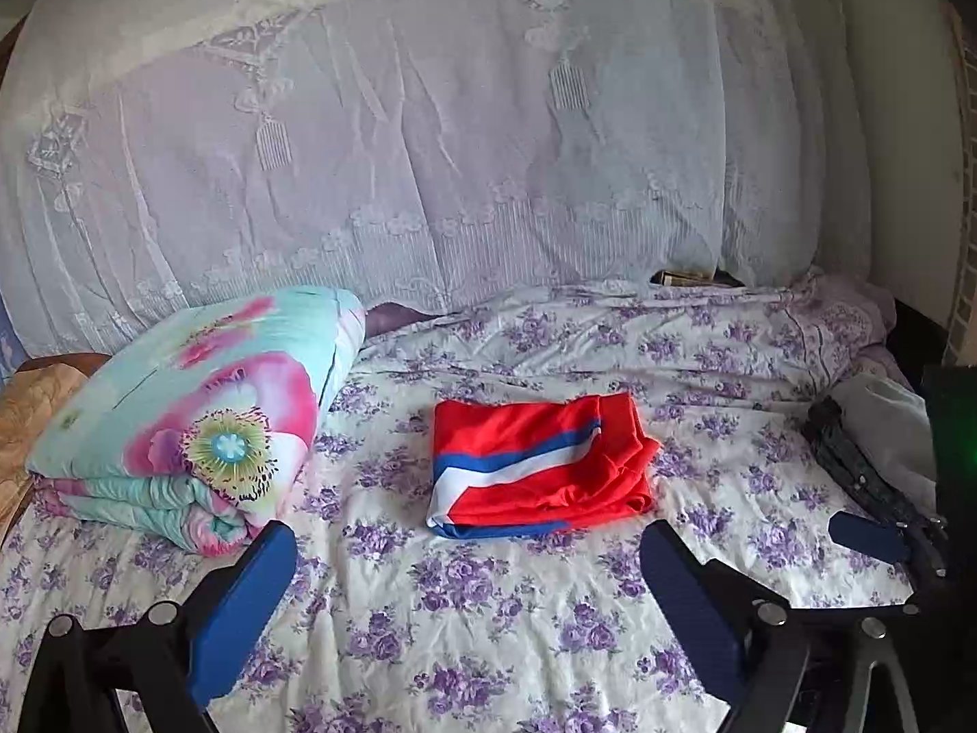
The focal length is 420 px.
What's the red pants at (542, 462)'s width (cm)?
Around 21 cm
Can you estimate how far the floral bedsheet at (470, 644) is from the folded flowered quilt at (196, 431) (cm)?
Around 30 cm
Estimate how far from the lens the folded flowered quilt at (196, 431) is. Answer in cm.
Around 33 cm
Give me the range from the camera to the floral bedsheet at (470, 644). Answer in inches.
Around 11 in
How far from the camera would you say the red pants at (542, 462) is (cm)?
Around 41 cm
